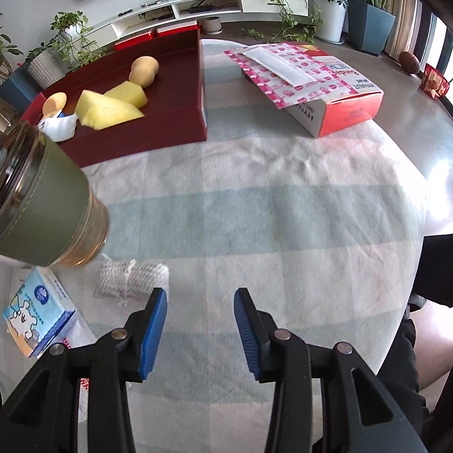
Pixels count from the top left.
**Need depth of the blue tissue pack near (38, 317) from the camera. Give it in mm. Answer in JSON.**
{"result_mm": 135}

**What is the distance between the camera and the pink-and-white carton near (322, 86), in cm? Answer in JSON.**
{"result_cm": 12.6}

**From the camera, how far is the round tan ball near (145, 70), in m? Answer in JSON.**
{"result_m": 0.212}

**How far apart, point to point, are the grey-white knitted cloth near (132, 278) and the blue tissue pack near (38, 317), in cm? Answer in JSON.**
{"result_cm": 9.7}

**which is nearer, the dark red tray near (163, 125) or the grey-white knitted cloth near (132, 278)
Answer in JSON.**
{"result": "grey-white knitted cloth"}

